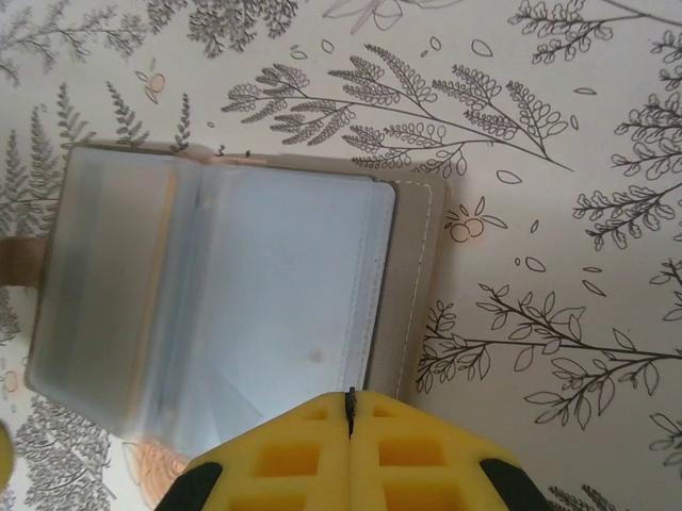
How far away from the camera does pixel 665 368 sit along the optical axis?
0.093m

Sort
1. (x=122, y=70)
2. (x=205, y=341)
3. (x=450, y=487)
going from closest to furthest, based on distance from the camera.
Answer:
1. (x=450, y=487)
2. (x=205, y=341)
3. (x=122, y=70)

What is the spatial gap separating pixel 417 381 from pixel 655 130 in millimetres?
85

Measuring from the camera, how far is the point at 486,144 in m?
0.111

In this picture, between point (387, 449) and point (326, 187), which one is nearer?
point (387, 449)

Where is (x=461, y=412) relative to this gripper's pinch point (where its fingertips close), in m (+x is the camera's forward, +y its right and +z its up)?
(0.015, 0.030, -0.006)

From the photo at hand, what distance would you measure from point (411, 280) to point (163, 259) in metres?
0.082

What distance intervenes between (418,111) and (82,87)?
14.7cm

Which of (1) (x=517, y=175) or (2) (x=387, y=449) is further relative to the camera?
(1) (x=517, y=175)

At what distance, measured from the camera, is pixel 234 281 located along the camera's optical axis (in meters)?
0.128

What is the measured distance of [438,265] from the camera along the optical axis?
4.46 inches

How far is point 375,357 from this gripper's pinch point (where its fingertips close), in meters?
0.021

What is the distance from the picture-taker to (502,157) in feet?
0.358

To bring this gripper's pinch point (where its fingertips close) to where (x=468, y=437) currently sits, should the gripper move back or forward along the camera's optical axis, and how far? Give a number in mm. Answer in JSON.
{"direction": "back", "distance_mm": 24}

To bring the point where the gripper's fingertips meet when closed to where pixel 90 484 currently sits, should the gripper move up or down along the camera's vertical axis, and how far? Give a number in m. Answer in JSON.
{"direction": "down", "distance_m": 0.052}

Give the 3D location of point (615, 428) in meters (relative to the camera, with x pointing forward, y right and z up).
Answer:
(0.095, 0.063, -0.040)

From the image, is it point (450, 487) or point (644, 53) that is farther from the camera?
point (644, 53)

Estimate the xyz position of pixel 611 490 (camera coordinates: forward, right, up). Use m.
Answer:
(0.095, 0.061, -0.054)

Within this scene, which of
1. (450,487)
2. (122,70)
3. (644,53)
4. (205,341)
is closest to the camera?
(450,487)

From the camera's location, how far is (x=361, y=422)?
76mm

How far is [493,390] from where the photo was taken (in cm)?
10.6

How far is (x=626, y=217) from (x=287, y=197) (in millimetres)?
89

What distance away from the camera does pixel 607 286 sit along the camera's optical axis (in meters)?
0.098

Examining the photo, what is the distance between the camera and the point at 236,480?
0.060 meters

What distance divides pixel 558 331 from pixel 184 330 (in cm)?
10.8

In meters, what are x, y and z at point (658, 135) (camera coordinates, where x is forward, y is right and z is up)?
(0.096, 0.073, 0.028)

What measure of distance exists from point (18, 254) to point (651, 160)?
0.235 m
